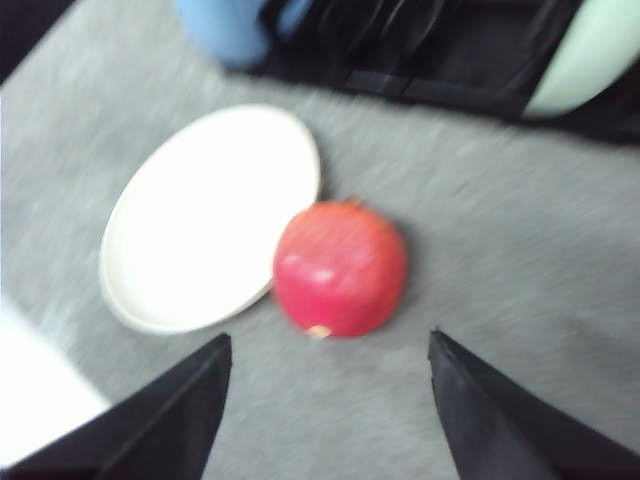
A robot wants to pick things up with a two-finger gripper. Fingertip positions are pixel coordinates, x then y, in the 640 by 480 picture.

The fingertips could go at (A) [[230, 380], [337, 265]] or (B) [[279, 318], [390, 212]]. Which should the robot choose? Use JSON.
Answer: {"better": "B", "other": "finger_hits_object"}

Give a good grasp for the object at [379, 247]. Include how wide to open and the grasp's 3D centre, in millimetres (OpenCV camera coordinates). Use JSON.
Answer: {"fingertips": [[285, 326], [396, 216]], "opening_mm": 90, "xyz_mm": [7, 19, 261]}

